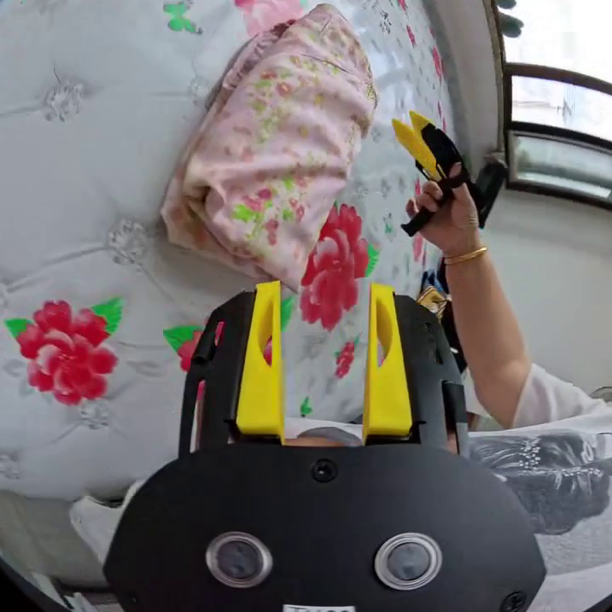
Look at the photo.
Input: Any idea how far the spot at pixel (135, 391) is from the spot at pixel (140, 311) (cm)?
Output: 9.9 cm
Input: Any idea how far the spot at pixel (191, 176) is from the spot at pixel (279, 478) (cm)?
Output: 24.6 cm
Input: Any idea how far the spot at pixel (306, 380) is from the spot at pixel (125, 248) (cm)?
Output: 35.0 cm
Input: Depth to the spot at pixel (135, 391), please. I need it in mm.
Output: 242 mm
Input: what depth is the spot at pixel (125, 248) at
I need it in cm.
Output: 20.5 cm
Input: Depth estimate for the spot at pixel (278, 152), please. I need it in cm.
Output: 23.5 cm
